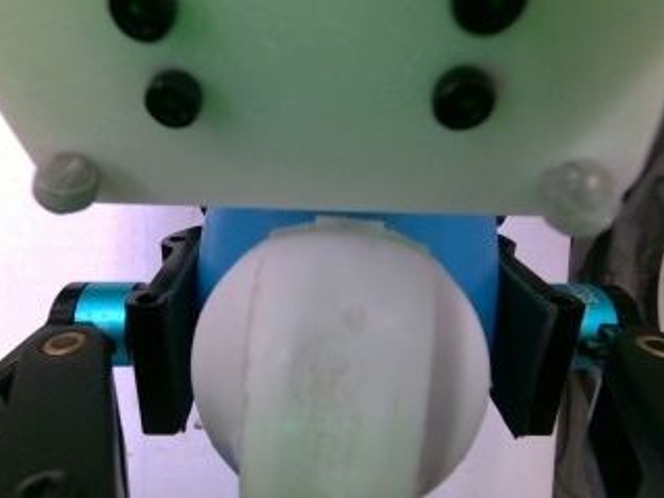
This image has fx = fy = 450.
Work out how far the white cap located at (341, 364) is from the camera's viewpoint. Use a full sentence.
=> The camera's distance to the white cap located at (341, 364) comes out to 5.6cm.
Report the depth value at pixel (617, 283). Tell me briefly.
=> Along the camera's viewing axis, pixel (617, 283) is 35.8cm out.
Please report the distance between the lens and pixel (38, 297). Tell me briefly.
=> The z-distance from the camera to pixel (38, 297) is 31.5cm.
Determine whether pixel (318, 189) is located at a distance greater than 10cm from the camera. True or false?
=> False
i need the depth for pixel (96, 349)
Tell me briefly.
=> In camera coordinates, pixel (96, 349) has a depth of 6.8cm.
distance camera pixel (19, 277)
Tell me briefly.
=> The camera is separated from pixel (19, 277) by 31.4cm.
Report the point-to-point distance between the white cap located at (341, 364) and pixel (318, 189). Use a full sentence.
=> The distance separating the white cap located at (341, 364) and pixel (318, 189) is roughly 2.3cm.
